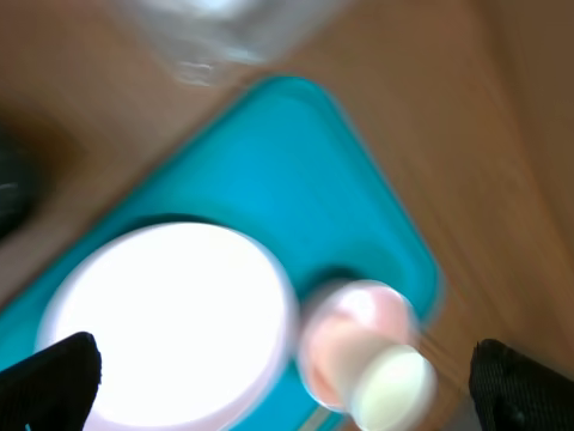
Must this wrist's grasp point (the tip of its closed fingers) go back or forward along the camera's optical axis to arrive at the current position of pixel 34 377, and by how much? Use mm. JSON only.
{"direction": "back", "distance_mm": 24}

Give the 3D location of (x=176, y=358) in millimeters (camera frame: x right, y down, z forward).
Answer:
(-91, 118, 318)

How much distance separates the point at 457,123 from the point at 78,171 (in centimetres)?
37.8

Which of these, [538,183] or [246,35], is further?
[538,183]

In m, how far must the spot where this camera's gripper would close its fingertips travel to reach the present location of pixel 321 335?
0.270

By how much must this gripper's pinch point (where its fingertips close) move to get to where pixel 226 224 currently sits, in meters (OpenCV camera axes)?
(-0.049, -0.027, 0.228)

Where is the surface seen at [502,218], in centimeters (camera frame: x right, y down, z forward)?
(27.6, 0.4, 49.3)

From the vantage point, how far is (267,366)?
35.9cm

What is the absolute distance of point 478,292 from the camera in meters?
0.495

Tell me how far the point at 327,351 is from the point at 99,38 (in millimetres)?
300

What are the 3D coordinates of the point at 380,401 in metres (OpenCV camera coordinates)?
(0.077, 0.153, 0.318)

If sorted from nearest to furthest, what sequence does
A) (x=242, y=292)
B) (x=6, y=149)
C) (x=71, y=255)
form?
(x=6, y=149) < (x=71, y=255) < (x=242, y=292)

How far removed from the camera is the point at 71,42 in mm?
254

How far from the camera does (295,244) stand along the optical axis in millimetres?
357

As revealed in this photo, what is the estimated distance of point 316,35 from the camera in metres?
0.334

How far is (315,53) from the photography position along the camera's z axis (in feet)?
1.104

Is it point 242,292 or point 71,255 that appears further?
point 242,292

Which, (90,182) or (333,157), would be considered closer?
(90,182)

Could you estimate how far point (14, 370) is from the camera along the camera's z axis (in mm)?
70

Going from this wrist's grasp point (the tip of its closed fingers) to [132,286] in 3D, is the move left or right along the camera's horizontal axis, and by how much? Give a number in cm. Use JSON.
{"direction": "left", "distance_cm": 11.6}

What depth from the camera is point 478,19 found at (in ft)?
1.357

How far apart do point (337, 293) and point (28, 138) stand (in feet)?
0.882

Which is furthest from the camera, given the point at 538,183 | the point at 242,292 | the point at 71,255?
the point at 538,183

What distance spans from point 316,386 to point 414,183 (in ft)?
0.743

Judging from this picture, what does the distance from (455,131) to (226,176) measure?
268 mm

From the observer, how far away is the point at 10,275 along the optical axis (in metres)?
0.258

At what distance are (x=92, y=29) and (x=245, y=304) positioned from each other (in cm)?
23.6
